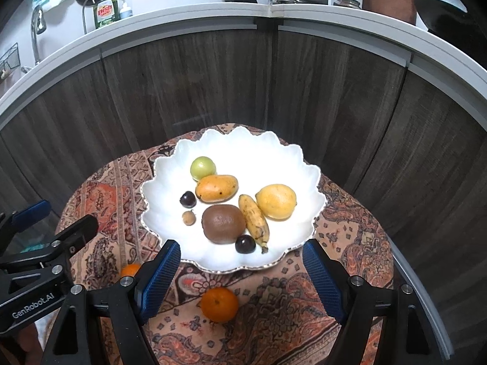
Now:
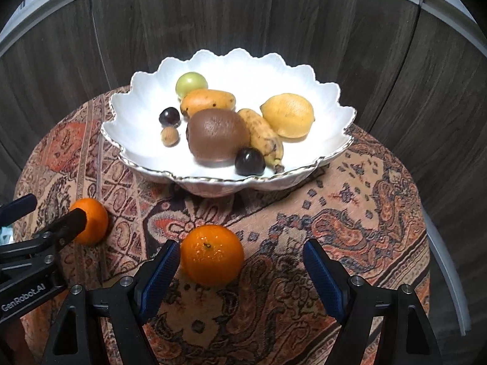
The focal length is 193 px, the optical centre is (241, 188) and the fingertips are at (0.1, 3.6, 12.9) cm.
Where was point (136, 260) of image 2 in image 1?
[171, 303]
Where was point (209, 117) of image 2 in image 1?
[217, 216]
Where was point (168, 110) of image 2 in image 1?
[186, 194]
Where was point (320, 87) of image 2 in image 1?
[306, 169]
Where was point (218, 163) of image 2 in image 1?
[224, 243]
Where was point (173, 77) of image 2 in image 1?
[188, 158]
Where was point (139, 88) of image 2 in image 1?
[161, 172]
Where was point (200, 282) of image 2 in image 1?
[212, 319]
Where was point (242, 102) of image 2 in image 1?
[242, 181]
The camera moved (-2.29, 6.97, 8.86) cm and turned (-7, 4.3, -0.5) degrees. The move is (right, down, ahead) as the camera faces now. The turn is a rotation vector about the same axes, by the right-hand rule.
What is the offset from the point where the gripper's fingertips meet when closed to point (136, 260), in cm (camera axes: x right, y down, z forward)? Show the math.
Same point in image 1: (171, 303)
Lens distortion: large, but it has little effect on this depth
Corrected for the turn = (171, 303) rotated by (7, -4.3, 0.5) degrees = (158, 275)
Disparity in x = 158 − 136 = 22 px
Pixels from centre = 158 − 241 = -83 px
Depth = (focal length × move right − pixels from centre × move ahead) / disparity = (193 × (-2.29) − (-83) × 8.86) / 22 = (-441.97 − (-735.38)) / 22 = 293.41 / 22 = 13.3 cm
Right of the camera ≈ -8.6 cm
Down from the camera ≈ 5.8 cm
From the fingertips = (right, down, depth) − fingertips = (-8.6, 5.8, 13.3) − (0.1, 3.6, 12.9) = (-8.7, 2.2, 0.4) cm
Is that point where the fingertips would close? no
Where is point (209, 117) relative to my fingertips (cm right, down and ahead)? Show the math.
Same point in image 1: (217, 216)
Lens distortion: small
Corrected for the turn = (217, 216) rotated by (7, -4.3, 0.5) degrees = (202, 192)
Disparity in y = 192 − 117 = 75 px
Pixels from centre = 192 − 188 = 4 px
Depth = (focal length × move down − pixels from centre × move ahead) / disparity = (193 × 6.97 − 4 × 8.86) / 75 = (1345.21 − 35.44) / 75 = 1309.77 / 75 = 17.5 cm
Right of the camera ≈ -3.0 cm
Down from the camera ≈ -6.9 cm
From the fingertips = (right, down, depth) − fingertips = (-3.0, -6.9, 17.5) − (0.1, 3.6, 12.9) = (-3.1, -10.5, 4.6) cm
Is that point where the fingertips would close? no
